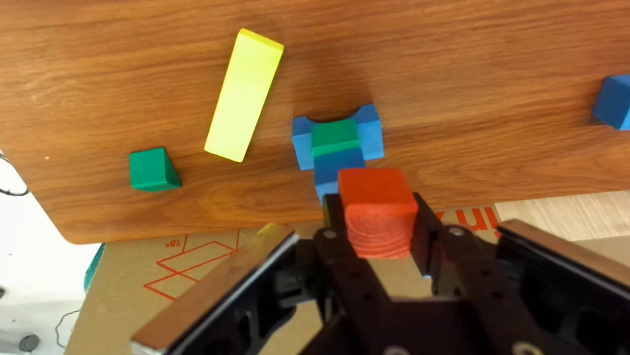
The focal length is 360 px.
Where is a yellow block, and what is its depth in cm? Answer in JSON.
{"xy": [257, 53], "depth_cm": 23.1}
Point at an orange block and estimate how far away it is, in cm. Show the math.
Location: (375, 193)
Edges: (378, 168), (378, 258)
Span in pixels = 258 − 168 = 90 px
Real span ≈ 4.2 cm
Distance from the camera = focal length × real span / span in pixels = 360 × 4.2 / 90 = 16.8 cm
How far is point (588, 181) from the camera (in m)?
0.301
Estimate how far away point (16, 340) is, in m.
1.737
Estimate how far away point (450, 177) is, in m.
0.300
